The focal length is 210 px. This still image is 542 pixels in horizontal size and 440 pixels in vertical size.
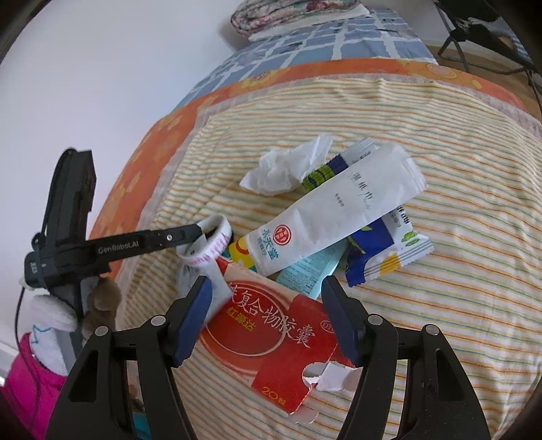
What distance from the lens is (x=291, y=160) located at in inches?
6.14

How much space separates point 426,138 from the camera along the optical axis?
0.145 m

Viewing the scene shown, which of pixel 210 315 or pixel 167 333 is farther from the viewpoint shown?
pixel 210 315

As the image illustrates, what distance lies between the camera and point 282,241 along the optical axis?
14.2 cm

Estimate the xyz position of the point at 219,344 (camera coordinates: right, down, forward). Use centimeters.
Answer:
(-3.5, 8.8, 13.3)

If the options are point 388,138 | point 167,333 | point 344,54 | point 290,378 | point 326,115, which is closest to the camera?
point 167,333

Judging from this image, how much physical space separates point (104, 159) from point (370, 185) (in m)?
0.868

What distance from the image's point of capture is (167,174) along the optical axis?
0.340m

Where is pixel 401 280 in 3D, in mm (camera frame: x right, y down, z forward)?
(91, 37, 117)

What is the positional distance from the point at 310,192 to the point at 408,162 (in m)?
0.069

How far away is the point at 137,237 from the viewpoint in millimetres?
125

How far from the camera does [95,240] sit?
105 mm

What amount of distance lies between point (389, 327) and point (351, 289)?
0.066 m

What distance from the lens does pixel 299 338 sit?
0.347 feet

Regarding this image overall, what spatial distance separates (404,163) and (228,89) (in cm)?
50.2

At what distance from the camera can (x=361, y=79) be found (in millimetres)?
213

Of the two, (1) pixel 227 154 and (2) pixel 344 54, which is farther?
(2) pixel 344 54
